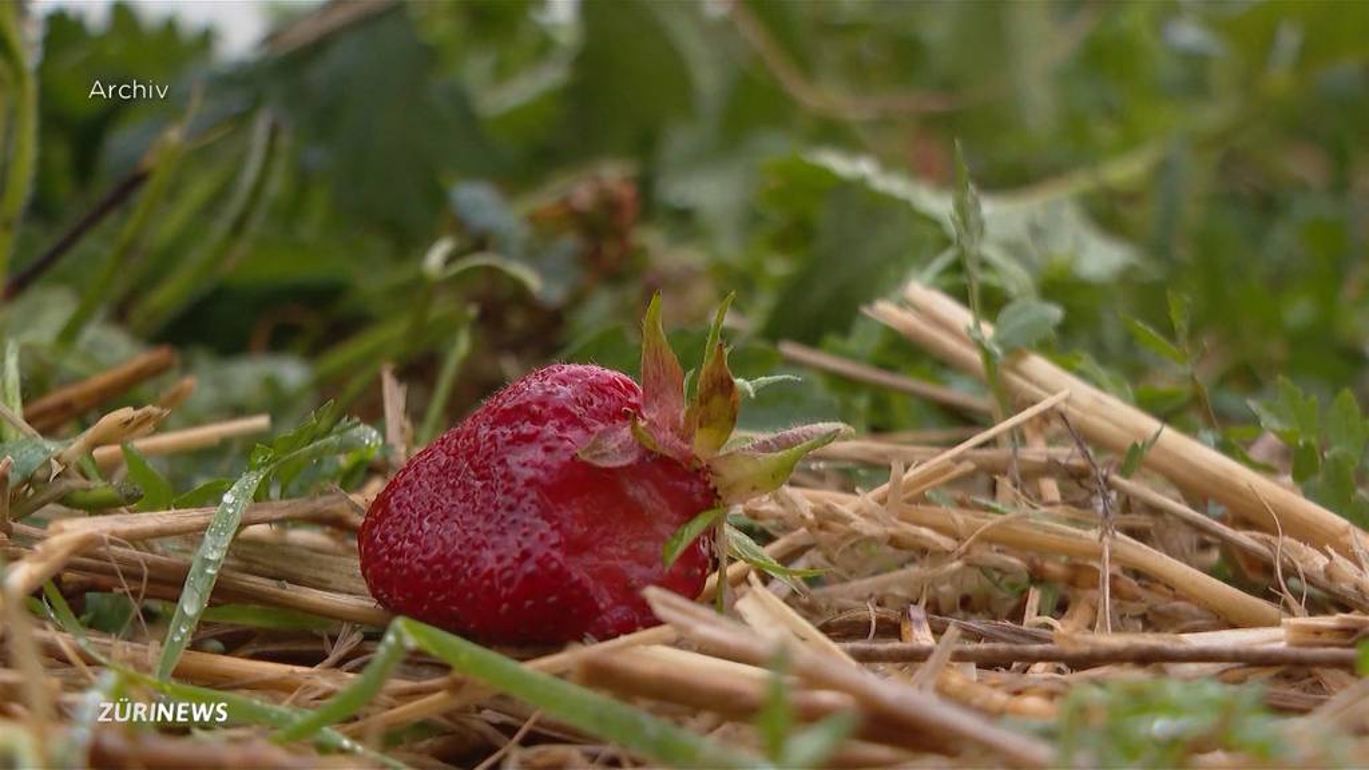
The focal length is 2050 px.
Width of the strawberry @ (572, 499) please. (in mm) ~26 mm
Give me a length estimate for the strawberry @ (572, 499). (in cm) ~4.6 cm
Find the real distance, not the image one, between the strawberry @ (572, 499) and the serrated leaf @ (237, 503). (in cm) ~3.6 cm
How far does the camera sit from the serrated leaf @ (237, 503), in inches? ~8.1 in
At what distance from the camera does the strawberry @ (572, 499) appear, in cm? ~19.2 cm
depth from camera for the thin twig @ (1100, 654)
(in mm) ~188 mm
